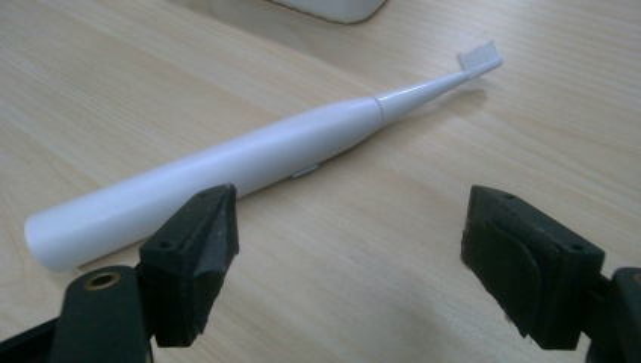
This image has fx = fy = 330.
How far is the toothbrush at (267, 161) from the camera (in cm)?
14.7
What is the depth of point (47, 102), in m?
0.19
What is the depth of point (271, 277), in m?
0.13
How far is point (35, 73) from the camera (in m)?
0.20
